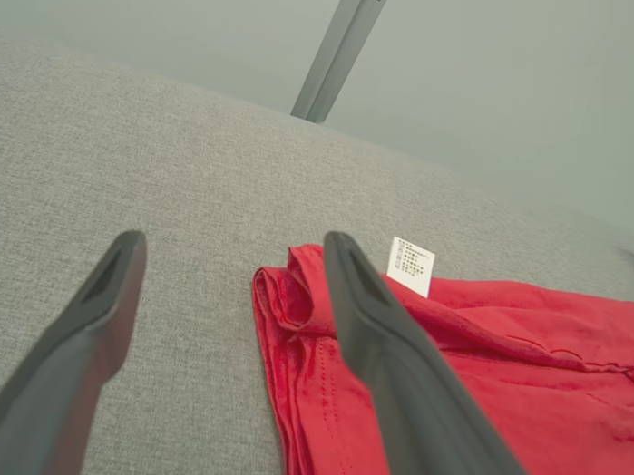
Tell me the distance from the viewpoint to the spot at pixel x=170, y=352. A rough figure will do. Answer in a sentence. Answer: From the lens, the spot at pixel x=170, y=352 is about 18 centimetres away.
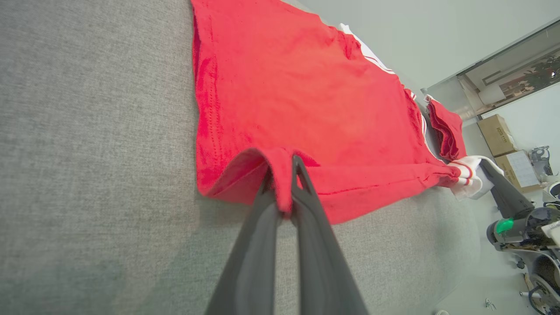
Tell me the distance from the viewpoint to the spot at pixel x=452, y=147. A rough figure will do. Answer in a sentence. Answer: From the lens, the spot at pixel x=452, y=147 is about 38 centimetres away.
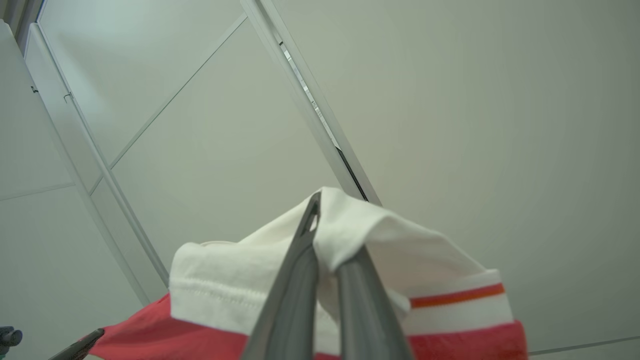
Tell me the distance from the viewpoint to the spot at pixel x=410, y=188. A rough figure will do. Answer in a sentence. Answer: From the lens, the spot at pixel x=410, y=188 is about 53 centimetres away.
